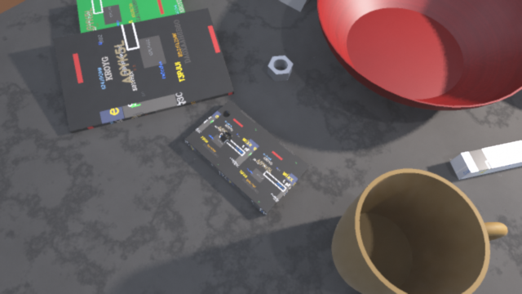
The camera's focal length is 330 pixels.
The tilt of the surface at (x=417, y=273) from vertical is 8 deg.
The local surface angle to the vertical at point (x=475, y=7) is 42 deg.
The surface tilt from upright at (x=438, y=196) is 1 deg.
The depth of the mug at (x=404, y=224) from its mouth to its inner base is 9 cm.
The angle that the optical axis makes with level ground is 65 deg.
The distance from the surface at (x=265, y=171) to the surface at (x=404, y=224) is 14 cm.
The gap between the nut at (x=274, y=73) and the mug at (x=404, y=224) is 17 cm.
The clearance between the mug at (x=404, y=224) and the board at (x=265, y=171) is 6 cm.
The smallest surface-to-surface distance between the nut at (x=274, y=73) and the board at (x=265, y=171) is 6 cm.
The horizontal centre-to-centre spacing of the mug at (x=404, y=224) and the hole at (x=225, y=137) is 18 cm.
